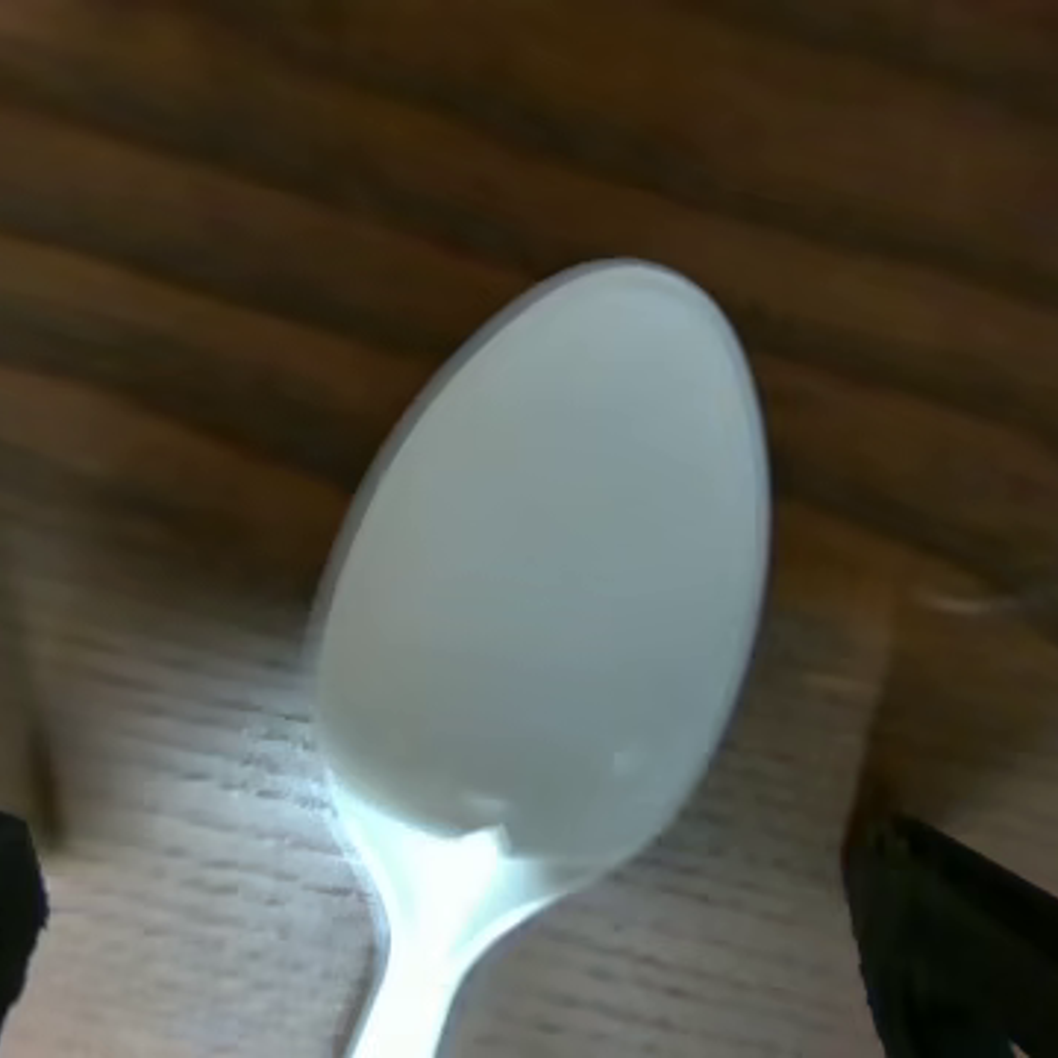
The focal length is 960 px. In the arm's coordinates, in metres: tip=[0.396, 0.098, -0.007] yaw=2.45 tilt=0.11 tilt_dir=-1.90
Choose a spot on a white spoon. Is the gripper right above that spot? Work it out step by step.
White spoon: at (548, 571)
Going straight down, the gripper lands at: (428, 829)
Error right in the picture ≈ 0.011 m
Error up in the picture ≈ 0.030 m
Picture right, in the arm's axes = (cos(yaw), sin(yaw)) = (cos(2.45), sin(2.45)) = (-0.770, 0.638)
Picture up, in the arm's axes = (-sin(yaw), cos(yaw)) = (-0.638, -0.770)
Move = error right × picture right + error up × picture up = 0.011 × (-0.770, 0.638) + 0.030 × (-0.638, -0.770) = (-0.028, -0.016) m
Goal = tip + move = (0.396, 0.098) + (-0.028, -0.016) = (0.368, 0.082) m
Length of the move = √((-0.028)² + (-0.016)²) = 0.032 m
Lined up (within 0.02 m)? 0.032 ≥ 0.02, so no
